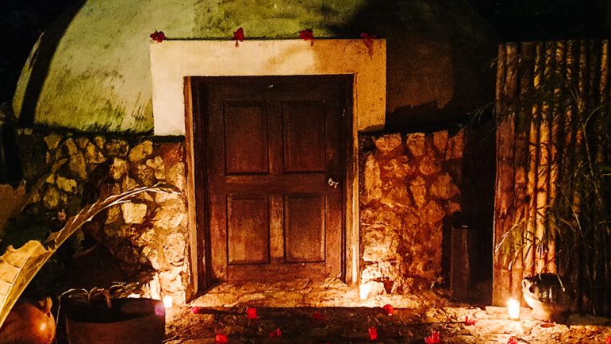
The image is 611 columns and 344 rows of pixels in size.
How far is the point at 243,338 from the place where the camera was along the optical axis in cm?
504

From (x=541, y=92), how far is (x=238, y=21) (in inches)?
110

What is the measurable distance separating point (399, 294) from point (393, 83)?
207 cm

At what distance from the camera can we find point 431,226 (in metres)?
5.96

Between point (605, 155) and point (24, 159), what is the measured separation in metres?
5.60

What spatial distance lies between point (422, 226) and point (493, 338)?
131 cm

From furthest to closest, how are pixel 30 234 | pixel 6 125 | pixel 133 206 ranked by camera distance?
pixel 6 125 > pixel 133 206 > pixel 30 234

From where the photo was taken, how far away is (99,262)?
5814 millimetres

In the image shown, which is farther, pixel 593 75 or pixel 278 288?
pixel 278 288

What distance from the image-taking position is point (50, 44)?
6739 mm

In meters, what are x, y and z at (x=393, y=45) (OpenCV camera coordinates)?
(0.86, -1.24, 5.86)

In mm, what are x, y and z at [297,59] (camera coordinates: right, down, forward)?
(-70, -1029, 5477)

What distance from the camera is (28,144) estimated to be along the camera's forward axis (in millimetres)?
6192

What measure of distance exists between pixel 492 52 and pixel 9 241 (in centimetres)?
508

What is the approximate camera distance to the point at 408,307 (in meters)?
5.72

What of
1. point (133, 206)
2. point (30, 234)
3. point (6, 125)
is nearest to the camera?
point (30, 234)

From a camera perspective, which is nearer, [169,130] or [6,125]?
[169,130]

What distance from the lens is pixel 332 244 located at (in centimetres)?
610

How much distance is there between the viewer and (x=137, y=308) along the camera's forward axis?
4815 mm

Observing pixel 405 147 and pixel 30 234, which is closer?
pixel 30 234

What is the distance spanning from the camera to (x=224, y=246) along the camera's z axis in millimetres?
6032

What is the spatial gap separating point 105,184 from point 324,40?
8.27 ft

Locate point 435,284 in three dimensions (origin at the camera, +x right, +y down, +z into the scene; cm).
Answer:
(129, 112, 601)
